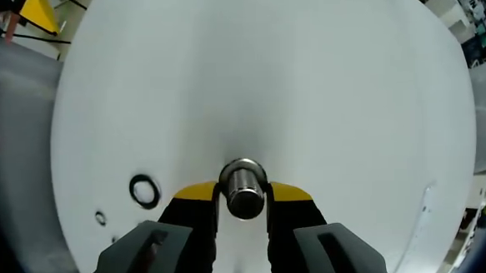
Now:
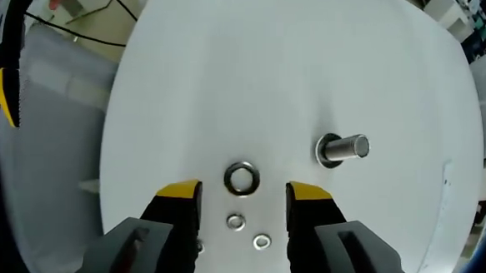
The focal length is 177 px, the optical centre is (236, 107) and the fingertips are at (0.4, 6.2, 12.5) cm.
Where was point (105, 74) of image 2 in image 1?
[52, 74]
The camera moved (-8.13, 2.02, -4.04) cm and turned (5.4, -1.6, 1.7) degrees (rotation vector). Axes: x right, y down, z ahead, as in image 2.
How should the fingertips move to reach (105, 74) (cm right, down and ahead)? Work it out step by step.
Match in image 1: (52, 74)
Lens distortion: too large to triangulate
Estimated depth: about 20.5 cm
Right of the camera: about -19.1 cm
Down from the camera: about -4.8 cm
From the fingertips = (right, down, depth) - fingertips = (-19.1, -4.8, 20.5) - (0.4, 6.2, 12.5) = (-19.5, -11.0, 8.0) cm
If I closed now, would that point be between the fingertips? no
